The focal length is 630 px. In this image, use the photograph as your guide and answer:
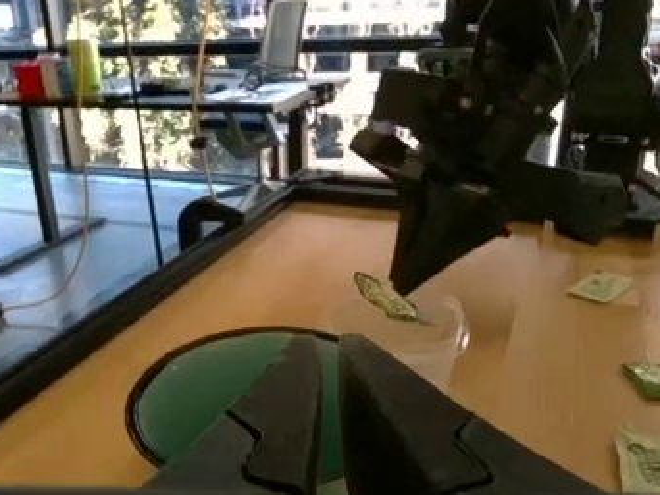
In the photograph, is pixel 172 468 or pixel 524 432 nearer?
pixel 172 468

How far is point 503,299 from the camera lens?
53.3cm

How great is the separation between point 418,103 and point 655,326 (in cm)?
27.3

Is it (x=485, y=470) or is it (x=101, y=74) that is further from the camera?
(x=101, y=74)

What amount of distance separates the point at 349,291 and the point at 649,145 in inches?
13.44

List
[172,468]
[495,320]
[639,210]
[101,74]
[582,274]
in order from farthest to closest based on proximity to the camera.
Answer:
1. [101,74]
2. [639,210]
3. [582,274]
4. [495,320]
5. [172,468]

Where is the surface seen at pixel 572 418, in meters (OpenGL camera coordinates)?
(0.142, -0.102, -0.387)

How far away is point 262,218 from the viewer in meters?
0.699

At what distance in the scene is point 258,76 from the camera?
244.1cm

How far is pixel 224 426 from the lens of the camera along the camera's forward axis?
6.9 centimetres

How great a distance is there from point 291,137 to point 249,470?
7.301 feet

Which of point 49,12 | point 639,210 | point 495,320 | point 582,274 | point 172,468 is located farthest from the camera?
point 49,12

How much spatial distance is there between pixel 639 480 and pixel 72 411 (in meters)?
0.327

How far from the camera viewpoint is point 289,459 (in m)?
0.064

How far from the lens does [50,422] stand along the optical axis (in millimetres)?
368

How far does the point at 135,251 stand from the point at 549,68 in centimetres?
240.6

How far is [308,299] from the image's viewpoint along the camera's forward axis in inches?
20.96

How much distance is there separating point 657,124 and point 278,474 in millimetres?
662

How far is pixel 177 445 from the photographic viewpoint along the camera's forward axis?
0.791ft

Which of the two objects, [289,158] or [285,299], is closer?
[285,299]

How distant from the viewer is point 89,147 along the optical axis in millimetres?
3351

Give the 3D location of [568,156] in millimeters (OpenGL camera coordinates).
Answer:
(244, 94, -679)

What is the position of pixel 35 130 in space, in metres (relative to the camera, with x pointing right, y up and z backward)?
(-1.207, 0.481, -2.424)
